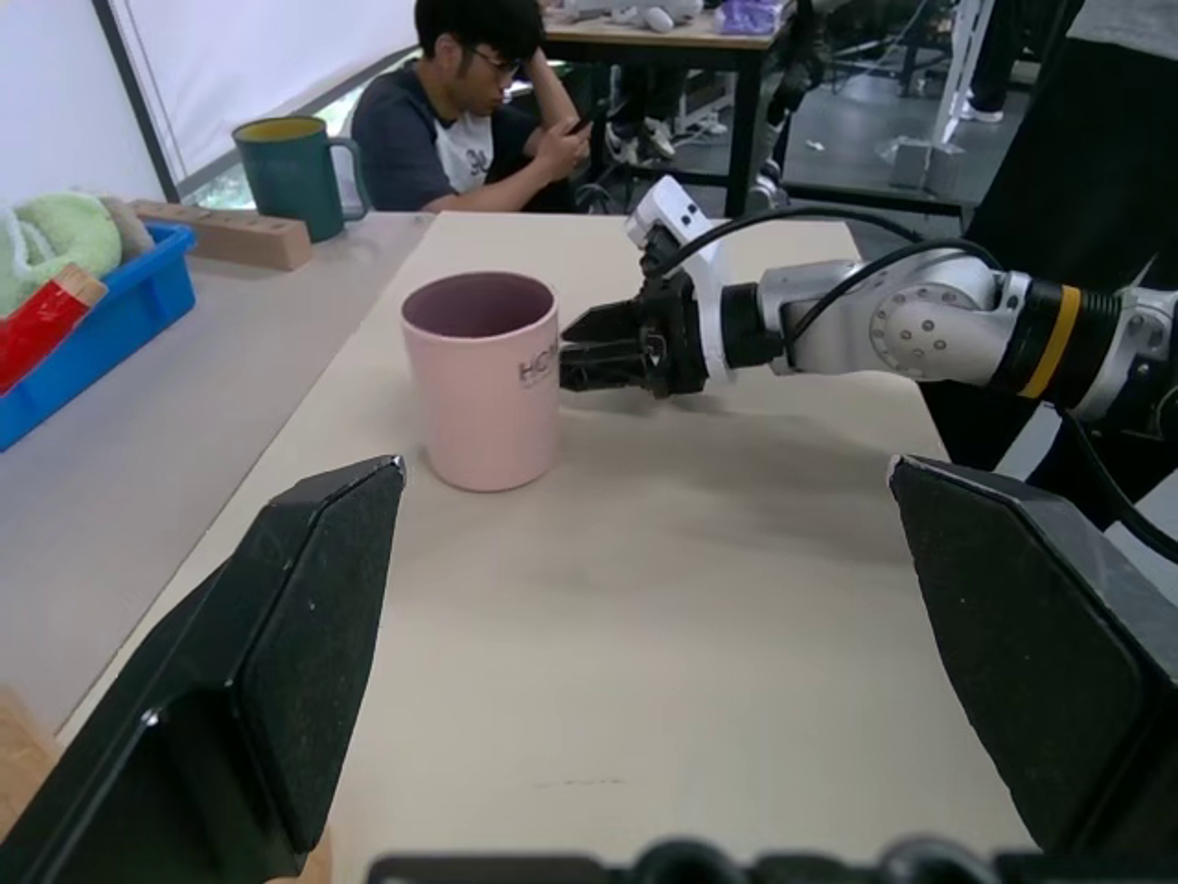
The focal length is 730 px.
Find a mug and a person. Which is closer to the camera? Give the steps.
Mug: pixel (481, 380), depth ≈ 36.6 cm
Person: pixel (461, 109), depth ≈ 129.0 cm
Compare the depths: 36.6 < 129.0
Closer: mug
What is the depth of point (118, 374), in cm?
53.8
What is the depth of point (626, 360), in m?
0.431
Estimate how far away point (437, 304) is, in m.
0.410
